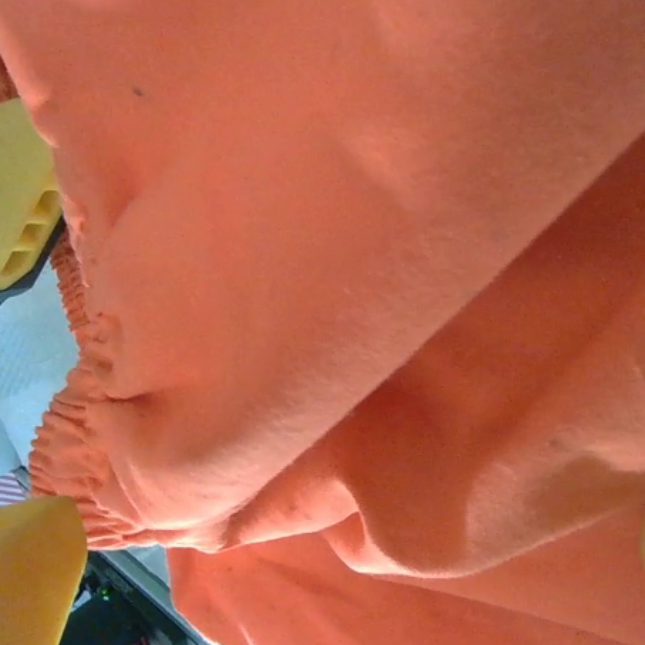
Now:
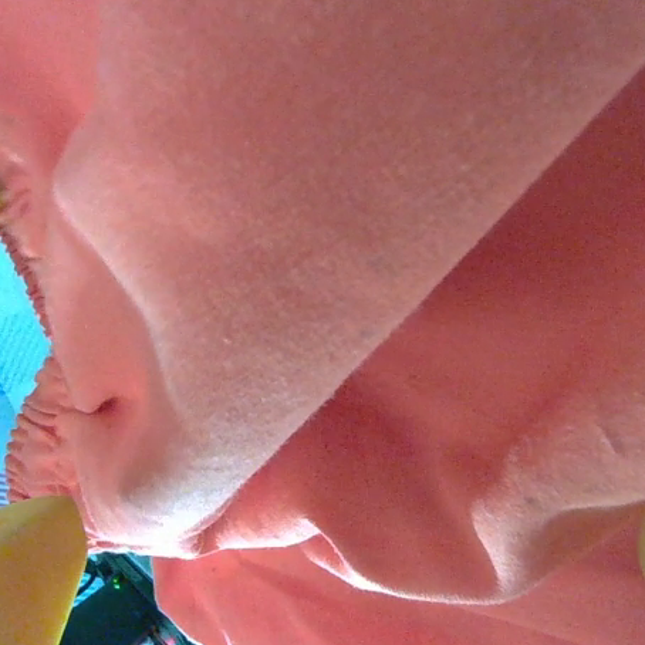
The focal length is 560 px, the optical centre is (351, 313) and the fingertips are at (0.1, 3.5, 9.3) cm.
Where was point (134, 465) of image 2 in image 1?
[193, 440]
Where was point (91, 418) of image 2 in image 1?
[126, 406]
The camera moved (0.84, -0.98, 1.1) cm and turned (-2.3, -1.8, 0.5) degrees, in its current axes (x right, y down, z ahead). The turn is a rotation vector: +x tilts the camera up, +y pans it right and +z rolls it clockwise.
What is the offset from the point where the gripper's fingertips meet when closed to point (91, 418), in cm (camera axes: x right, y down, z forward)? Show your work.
Same point in image 1: (126, 406)
Lens distortion: small
Corrected for the turn = (126, 406) rotated by (2.3, 1.8, -0.5) degrees = (148, 384)
Parallax in x = 148 − 91 = 57 px
Pixels from centre = 148 − 351 = -203 px
Depth = (focal length × move right − pixels from centre × move ahead) ÷ parallax = (560 × 0.84 − (-203) × 1.1) ÷ 57 = (470.4 − (-223.3)) ÷ 57 = 693.7 ÷ 57 = 12.2 cm
Right of the camera = (x − centre x) × depth ÷ focal length = (91 − 351) × 12.2 ÷ 560 = -5.7 cm
Down from the camera = (y − centre y) × depth ÷ focal length = (418 − 313) × 12.2 ÷ 560 = 2.3 cm
From the fingertips = (right, down, depth) − fingertips = (-5.7, 2.3, 12.2) − (0.1, 3.5, 9.3) = (-5.8, -1.2, 2.9) cm
If I closed now, would that point be between the fingertips? no
